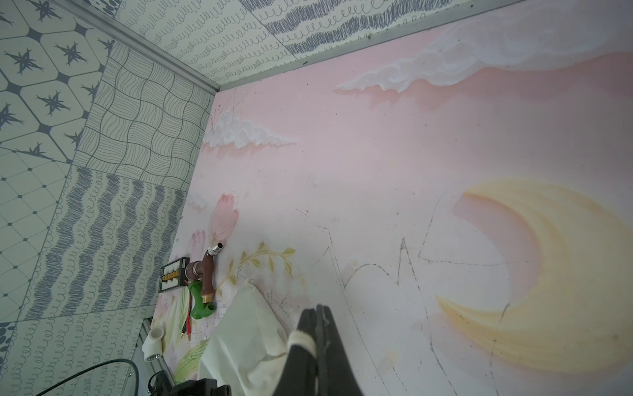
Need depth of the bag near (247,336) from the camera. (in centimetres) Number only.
34.8

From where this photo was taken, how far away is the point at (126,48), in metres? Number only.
0.586

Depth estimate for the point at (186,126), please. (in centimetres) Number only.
71.7

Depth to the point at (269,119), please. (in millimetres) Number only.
494

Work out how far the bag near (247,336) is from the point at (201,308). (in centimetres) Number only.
18.2

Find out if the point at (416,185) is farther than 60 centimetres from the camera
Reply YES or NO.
NO

